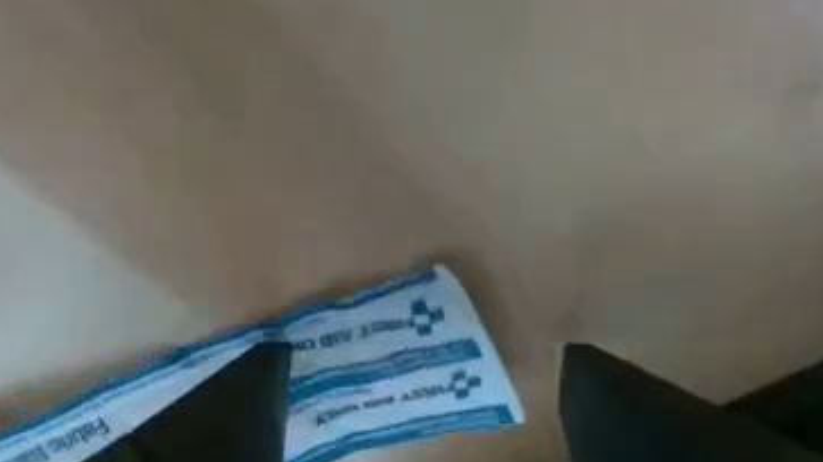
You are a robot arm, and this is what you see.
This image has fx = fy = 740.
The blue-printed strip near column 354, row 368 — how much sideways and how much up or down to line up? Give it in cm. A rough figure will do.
left 1; up 0

